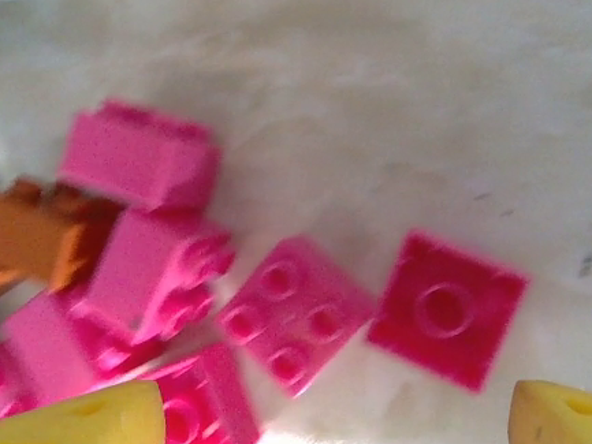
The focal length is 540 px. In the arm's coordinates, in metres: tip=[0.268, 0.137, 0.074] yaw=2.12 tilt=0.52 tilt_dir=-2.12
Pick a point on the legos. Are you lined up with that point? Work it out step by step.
Legos: at (293, 312)
Where the gripper would land: (378, 348)
Error right in the picture ≈ -0.023 m
Error up in the picture ≈ 0.008 m
Picture right, in the arm's axes = (cos(yaw), sin(yaw)) = (cos(2.12), sin(2.12)) = (-0.522, 0.853)
Picture up, in the arm's axes = (-sin(yaw), cos(yaw)) = (-0.853, -0.522)
Move = error right · picture right + error up · picture up = -0.023 · (-0.522, 0.853) + 0.008 · (-0.853, -0.522) = (0.005, -0.024) m
Goal = tip + move = (0.268, 0.137) + (0.005, -0.024) = (0.273, 0.113) m
Length of the move = √(0.005² + (-0.024)²) = 0.025 m
Lined up (within 0.02 m)? 0.025 ≥ 0.02, so no
